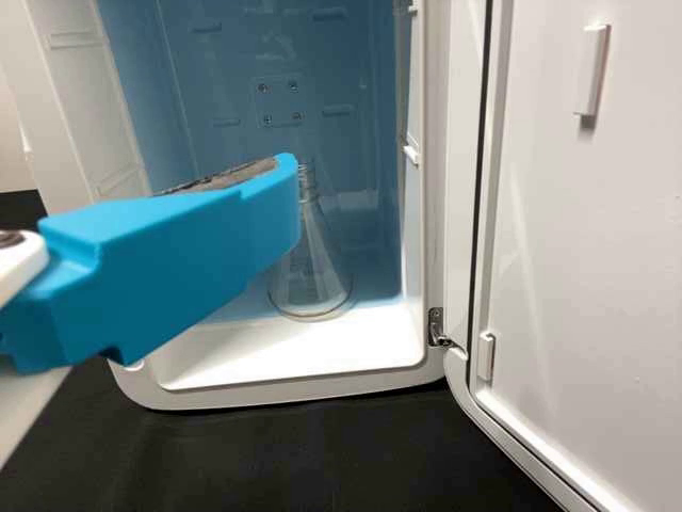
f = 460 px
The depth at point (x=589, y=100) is 7.8 inches.
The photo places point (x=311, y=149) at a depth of 19.2 inches.
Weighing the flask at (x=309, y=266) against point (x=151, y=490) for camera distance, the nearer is point (x=151, y=490).
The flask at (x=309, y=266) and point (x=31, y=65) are 9.8 inches apart.
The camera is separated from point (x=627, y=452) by 9.0 inches.
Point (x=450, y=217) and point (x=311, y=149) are 9.1 inches apart.
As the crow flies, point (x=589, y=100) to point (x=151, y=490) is 13.9 inches.
